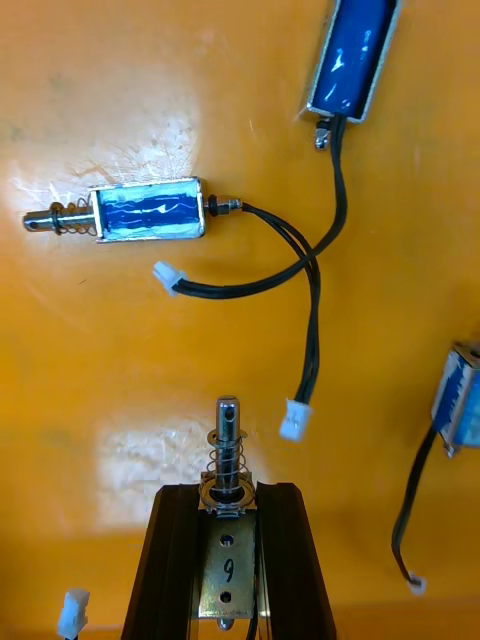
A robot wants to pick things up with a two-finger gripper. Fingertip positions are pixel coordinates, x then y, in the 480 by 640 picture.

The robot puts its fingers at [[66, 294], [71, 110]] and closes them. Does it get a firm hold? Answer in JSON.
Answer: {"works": true}

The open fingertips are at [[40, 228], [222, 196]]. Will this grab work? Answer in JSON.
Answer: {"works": false, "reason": "finger_hits_object"}

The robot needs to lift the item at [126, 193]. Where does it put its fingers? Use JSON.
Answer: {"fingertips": [[126, 142], [148, 276]]}

